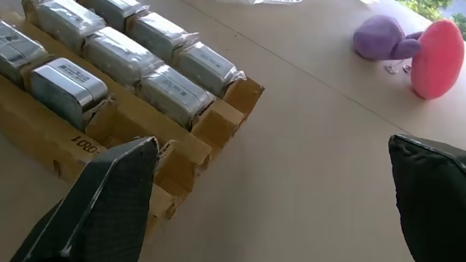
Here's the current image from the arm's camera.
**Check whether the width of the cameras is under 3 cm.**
No

